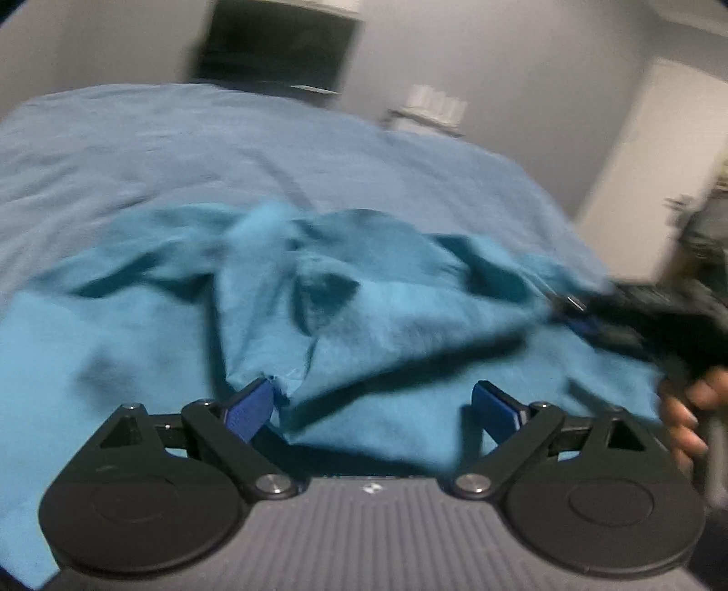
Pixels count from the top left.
Depth-wise, how much farther is the dark screen seen at (278, 46) than the blue sheet seen at (182, 150) in m? Roughly is fine. Answer: 0.8 metres
Work out how far the blue sheet seen at (182, 150) is from the dark screen seen at (278, 46). In m, please. Roughly is fine. Answer: 1.3 metres
From the camera, how far is the point at (583, 106) in m? Roughly is fine. Answer: 1.8 metres
The point at (583, 106) is how far from the point at (468, 198) in m? Roughly is fine. Answer: 2.0 metres
In this image, which is closer: the point at (580, 212) or the point at (352, 57)? Answer: the point at (352, 57)
